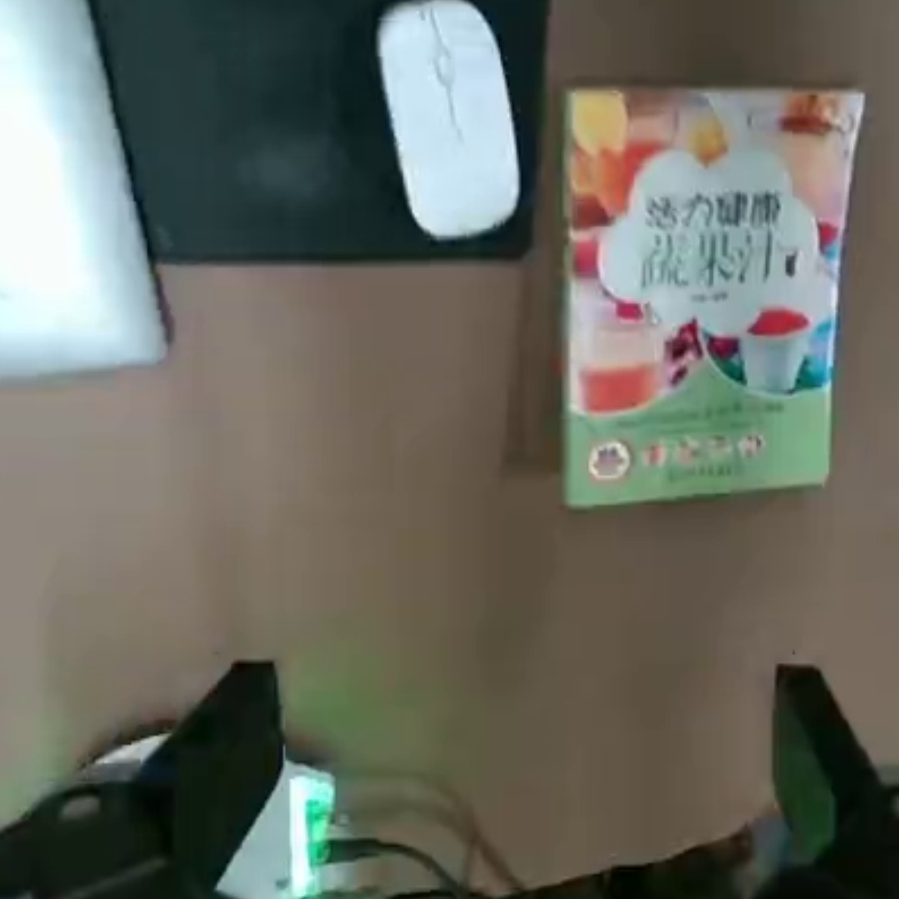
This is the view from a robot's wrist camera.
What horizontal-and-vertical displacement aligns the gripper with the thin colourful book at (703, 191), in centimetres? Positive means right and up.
(7.2, 12.1)

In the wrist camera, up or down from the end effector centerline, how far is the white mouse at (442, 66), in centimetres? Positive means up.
17.1

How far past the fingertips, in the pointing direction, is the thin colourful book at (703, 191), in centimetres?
35.7

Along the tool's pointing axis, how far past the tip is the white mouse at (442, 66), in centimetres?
27.8

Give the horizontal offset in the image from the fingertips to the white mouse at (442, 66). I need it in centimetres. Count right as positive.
-6.1

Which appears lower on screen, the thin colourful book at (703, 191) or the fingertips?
the fingertips

